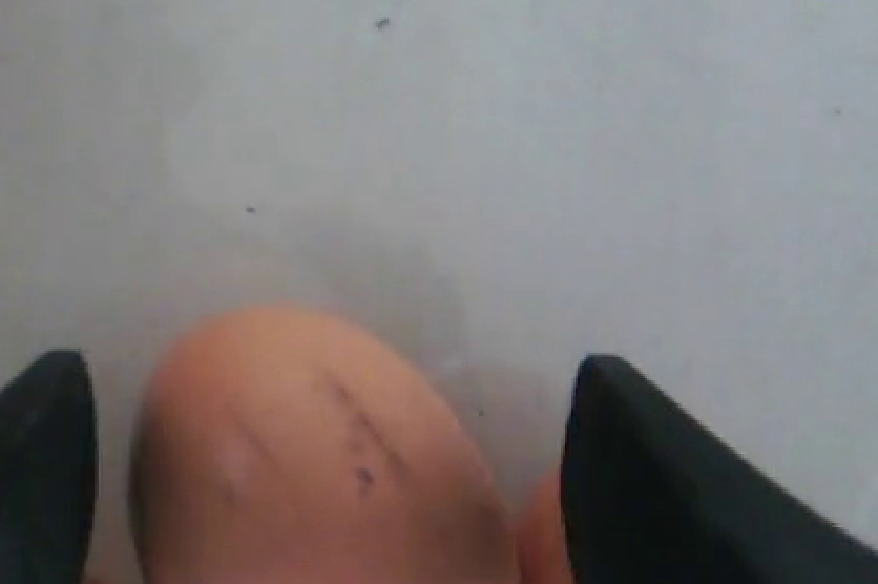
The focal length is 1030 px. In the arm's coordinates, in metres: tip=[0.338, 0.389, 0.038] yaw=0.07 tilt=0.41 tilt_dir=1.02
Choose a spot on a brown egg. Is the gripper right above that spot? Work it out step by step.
Brown egg: at (314, 498)
Spot straight below the gripper: (336, 428)
Gap right in the image ≈ -0.005 m
Gap up in the image ≈ -0.005 m
Image right, in the arm's axes = (cos(yaw), sin(yaw)) = (cos(0.07), sin(0.07)) = (0.998, 0.070)
Image up, in the arm's axes = (-sin(yaw), cos(yaw)) = (-0.070, 0.998)
Move = gap right · image right + gap up · image up = -0.005 · (0.998, 0.070) + (-0.005) · (-0.070, 0.998) = (-0.005, -0.005) m
New position = tip + move = (0.338, 0.389) + (-0.005, -0.005) = (0.333, 0.384) m
Length of the move = √((-0.005)² + (-0.005)²) = 0.007 m
Lined up (within 0.02 m)? 0.007 < 0.02, so yes
